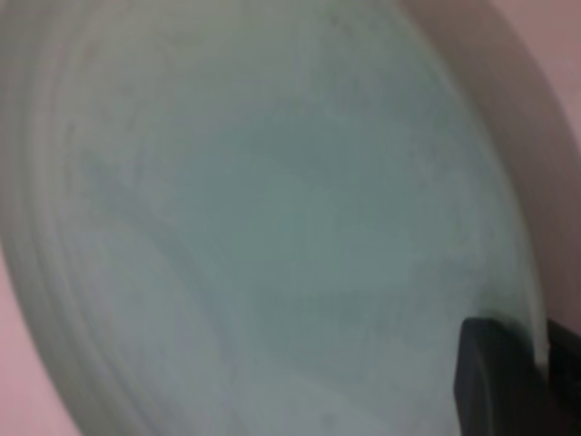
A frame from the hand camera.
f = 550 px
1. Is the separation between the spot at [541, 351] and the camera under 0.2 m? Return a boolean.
true
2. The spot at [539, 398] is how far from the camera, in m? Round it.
Depth: 0.09 m.
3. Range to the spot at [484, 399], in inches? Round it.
Depth: 4 in.
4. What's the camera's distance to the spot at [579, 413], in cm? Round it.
Depth: 11 cm.
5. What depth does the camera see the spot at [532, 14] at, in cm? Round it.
Roughly 12 cm.
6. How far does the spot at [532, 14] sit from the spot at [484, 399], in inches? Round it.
Close to 3 in.
